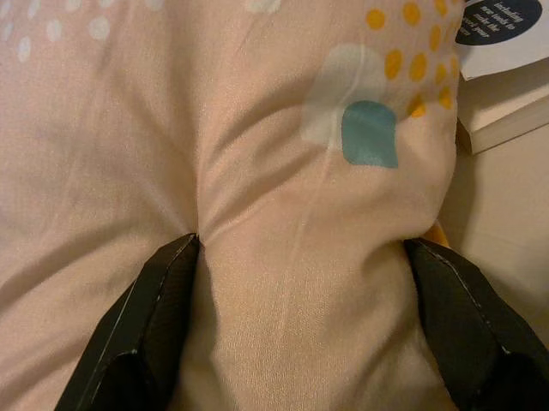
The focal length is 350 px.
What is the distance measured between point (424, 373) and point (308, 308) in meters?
0.034

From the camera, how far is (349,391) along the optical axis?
77 mm

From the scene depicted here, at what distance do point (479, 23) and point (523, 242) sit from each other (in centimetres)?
9.6

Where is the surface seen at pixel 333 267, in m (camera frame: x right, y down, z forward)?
(0.015, 0.017, 0.086)

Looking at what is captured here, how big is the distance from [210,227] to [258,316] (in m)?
0.030

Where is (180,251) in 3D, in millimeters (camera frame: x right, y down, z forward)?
(-25, 14, 95)

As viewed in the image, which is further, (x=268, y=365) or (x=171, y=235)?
(x=171, y=235)

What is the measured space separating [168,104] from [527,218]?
0.442 ft

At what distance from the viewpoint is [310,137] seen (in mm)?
101

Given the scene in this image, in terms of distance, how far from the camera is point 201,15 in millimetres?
99

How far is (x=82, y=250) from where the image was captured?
10.0 centimetres

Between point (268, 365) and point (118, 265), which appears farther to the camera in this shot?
point (118, 265)

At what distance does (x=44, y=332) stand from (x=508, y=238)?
15.5cm

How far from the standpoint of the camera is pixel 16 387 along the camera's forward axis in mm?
88

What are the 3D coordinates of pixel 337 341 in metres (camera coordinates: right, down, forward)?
(0.015, 0.033, 0.082)

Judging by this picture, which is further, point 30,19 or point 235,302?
point 30,19

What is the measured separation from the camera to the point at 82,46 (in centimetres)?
10.1

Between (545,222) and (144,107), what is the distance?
0.474 feet

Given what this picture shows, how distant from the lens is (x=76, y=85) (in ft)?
0.329

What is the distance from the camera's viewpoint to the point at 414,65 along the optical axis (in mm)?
105

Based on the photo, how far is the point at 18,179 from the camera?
10.2 cm
